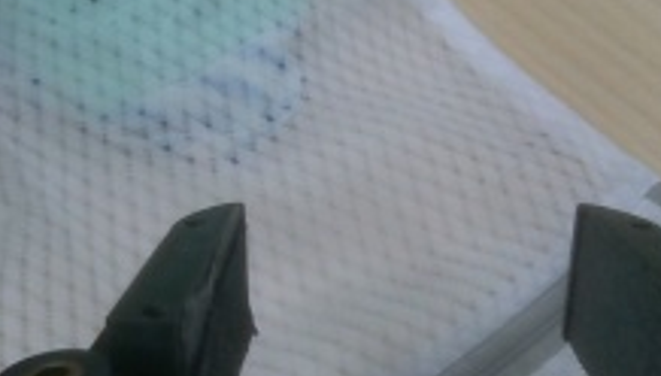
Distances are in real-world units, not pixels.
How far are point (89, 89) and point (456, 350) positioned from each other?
0.431 feet

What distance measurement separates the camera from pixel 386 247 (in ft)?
0.613

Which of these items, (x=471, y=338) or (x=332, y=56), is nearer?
(x=471, y=338)

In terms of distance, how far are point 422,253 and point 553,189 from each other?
0.044 metres

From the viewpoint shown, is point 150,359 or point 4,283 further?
point 4,283

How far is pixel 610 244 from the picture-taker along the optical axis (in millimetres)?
91

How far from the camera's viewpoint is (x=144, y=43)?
201 millimetres

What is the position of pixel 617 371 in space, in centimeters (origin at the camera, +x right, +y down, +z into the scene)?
(3.9, 2.5, 8.7)

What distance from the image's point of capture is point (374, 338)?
0.172 m

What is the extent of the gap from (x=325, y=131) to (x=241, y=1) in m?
0.050

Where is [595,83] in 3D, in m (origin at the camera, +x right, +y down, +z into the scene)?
(0.087, -0.034, 0.213)

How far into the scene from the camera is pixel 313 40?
21.6 centimetres

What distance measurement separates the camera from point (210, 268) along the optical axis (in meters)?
0.081

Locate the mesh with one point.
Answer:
(404, 298)

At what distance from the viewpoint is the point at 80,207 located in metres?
0.194

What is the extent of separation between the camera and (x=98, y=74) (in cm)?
20.1

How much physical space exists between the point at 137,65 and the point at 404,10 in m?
0.090
